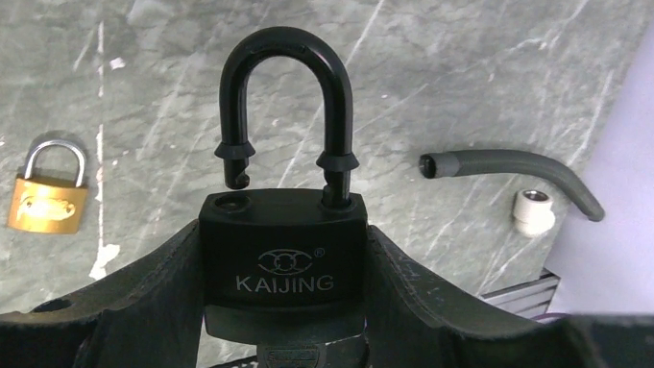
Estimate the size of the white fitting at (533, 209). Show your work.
Actual size ≈ 5.7 cm
Opposite edges: (533, 190), (533, 236)
Apparent size = 236 − 190 = 46 px
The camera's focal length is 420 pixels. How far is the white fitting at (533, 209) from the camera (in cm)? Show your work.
Distance from the camera = focal length × actual size / apparent size = 420 × 5.7 / 46 = 52.0 cm
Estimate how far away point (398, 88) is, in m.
0.345
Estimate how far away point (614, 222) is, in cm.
58.7
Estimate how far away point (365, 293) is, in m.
0.135
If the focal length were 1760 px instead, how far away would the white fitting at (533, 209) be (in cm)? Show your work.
Distance from the camera = focal length × actual size / apparent size = 1760 × 5.7 / 46 = 218.1 cm
